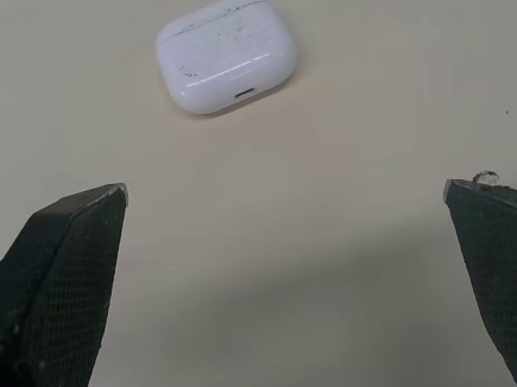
In reality, the small white plastic earbud case located at (x=229, y=52) is 4.9 cm wide.
The estimated depth of the small white plastic earbud case located at (x=229, y=52) from the camera is 17.0 cm.
